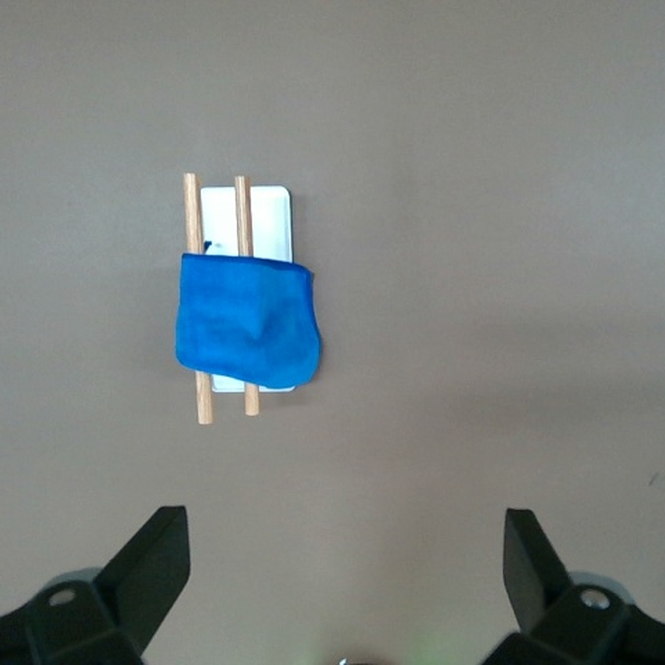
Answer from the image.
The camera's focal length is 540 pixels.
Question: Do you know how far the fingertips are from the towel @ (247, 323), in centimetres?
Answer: 40.0 cm

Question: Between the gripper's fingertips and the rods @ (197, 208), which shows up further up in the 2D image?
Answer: the rods @ (197, 208)

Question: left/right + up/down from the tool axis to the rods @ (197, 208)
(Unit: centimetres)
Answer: 16.1 cm left, 15.4 cm up

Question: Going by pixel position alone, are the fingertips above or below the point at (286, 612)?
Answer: above

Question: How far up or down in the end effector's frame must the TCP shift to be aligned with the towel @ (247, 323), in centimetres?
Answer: 4.4 cm up

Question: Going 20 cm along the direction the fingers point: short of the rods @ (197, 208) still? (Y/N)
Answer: Y

